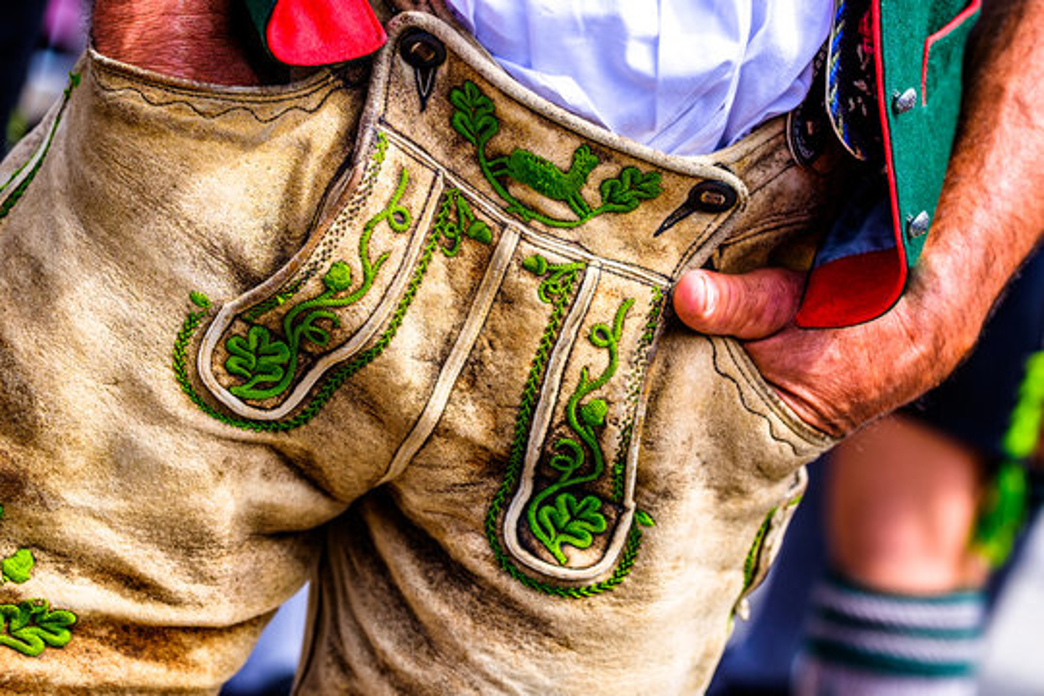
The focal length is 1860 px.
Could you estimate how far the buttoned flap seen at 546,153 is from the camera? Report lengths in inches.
37.6
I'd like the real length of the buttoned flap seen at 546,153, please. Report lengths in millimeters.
195
